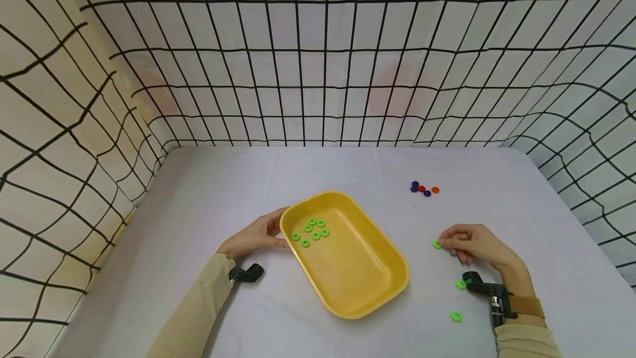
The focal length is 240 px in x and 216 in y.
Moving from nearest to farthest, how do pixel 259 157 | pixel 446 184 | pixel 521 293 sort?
pixel 521 293
pixel 446 184
pixel 259 157

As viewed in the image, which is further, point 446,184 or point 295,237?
point 446,184

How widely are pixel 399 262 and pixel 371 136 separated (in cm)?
36.7

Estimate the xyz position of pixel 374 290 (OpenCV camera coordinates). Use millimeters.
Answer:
(110, 220, 430)

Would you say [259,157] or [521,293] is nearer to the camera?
[521,293]

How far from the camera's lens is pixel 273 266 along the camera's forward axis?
1.532ft

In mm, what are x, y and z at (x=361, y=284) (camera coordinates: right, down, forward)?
(89, 211, 438)

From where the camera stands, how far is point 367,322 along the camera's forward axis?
1.322 ft

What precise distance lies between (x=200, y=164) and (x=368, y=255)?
50.0cm

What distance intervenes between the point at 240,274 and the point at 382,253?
271mm

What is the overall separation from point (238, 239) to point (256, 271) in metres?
0.073

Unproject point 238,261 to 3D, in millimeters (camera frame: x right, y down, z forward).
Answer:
(-144, 175, 465)

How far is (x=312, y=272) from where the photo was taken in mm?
459

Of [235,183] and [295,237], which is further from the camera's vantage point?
[235,183]

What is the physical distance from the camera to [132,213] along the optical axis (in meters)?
0.538

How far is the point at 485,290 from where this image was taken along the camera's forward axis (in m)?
0.409

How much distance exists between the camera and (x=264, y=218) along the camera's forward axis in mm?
480

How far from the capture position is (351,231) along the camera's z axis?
1.659 feet

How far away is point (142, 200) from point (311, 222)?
1.345 ft

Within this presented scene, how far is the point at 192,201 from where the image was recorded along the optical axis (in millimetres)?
578

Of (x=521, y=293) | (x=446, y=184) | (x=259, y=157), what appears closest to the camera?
(x=521, y=293)

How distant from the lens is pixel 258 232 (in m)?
0.461

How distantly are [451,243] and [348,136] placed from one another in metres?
0.374
